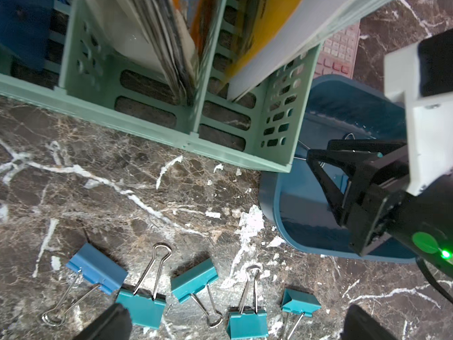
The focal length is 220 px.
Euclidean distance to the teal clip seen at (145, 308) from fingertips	7.2in
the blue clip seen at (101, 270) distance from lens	8.4in
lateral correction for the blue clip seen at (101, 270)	left
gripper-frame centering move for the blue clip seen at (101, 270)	left: 5.0in, down: 2.8in
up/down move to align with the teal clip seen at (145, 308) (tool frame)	down: 4.9in
